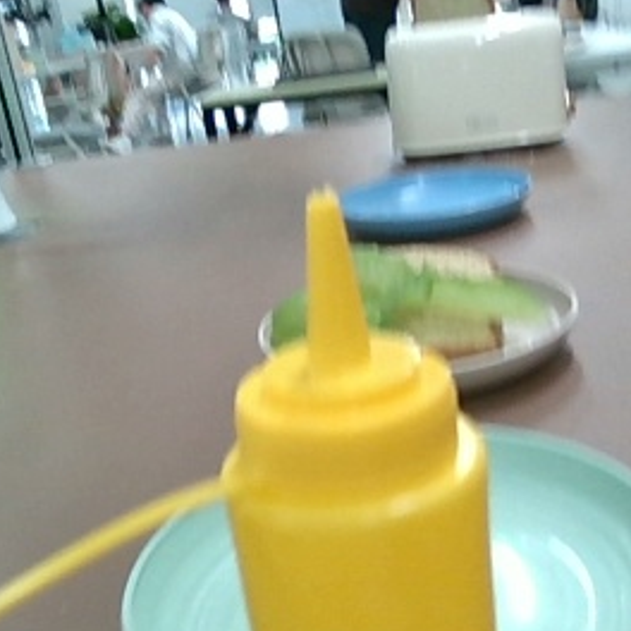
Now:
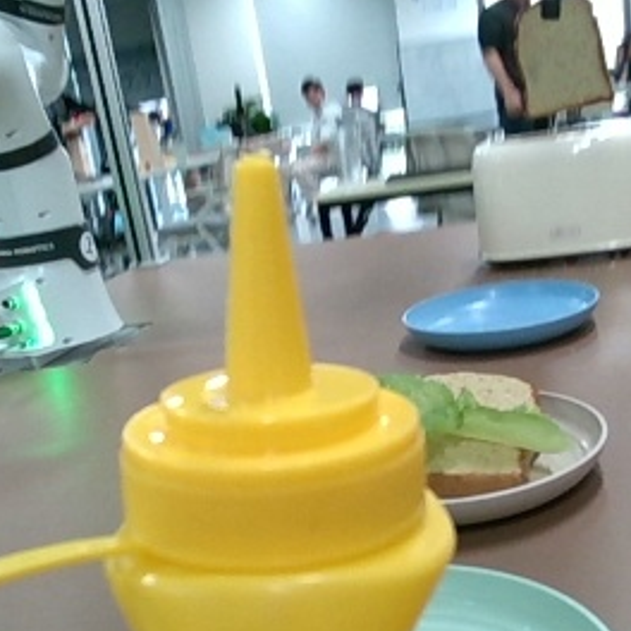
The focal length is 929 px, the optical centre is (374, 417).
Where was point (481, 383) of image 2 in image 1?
[439, 259]
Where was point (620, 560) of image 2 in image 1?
[611, 423]
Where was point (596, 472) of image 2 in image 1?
[566, 342]
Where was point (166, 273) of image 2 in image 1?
[51, 174]
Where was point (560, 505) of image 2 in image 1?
[536, 375]
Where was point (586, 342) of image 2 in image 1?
[523, 230]
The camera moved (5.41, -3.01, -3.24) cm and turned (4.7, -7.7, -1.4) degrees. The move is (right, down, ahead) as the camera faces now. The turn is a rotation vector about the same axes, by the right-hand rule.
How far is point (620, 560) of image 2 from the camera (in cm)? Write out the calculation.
In image 1: (611, 423)
Lens distortion: small
Corrected for the turn = (611, 423) rotated by (-4.7, 7.7, 1.4) degrees = (750, 509)
Parallax in x = 750 - 620 = 130 px
Pixels from centre = 750 - 374 = 376 px
Depth = (focal length * move right - pixels from centre * move ahead) / parallax = (929 * 5.41 - 376 * (-3.24)) / 130 = (5025.89 - (-1218.24)) / 130 = 6244.13 / 130 = 48.0 cm
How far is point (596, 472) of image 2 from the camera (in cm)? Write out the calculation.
In image 1: (566, 342)
Lens distortion: small
Corrected for the turn = (566, 342) rotated by (-4.7, 7.7, 1.4) degrees = (701, 424)
Parallax in x = 701 - 596 = 105 px
Pixels from centre = 701 - 374 = 327 px
Depth = (focal length * move right - pixels from centre * move ahead) / parallax = (929 * 5.41 - 327 * (-3.24)) / 105 = (5025.89 - (-1059.48)) / 105 = 6085.37 / 105 = 58.0 cm
